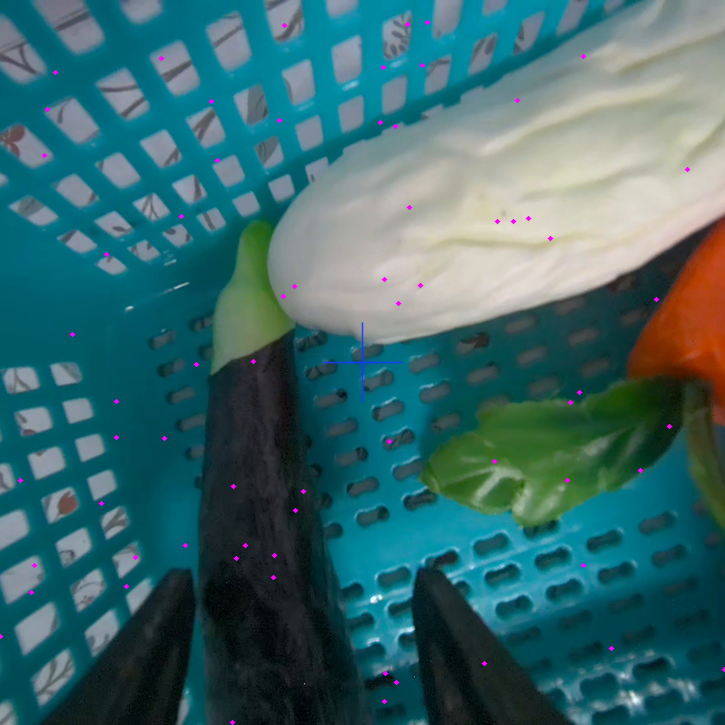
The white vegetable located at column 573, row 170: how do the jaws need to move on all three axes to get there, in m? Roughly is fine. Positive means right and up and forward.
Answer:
(+0.05, +0.08, +0.02)
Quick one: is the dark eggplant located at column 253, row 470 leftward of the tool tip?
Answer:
Yes.
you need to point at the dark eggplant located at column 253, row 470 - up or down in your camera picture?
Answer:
up
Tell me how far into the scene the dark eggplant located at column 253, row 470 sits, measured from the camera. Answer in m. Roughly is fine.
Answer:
0.09
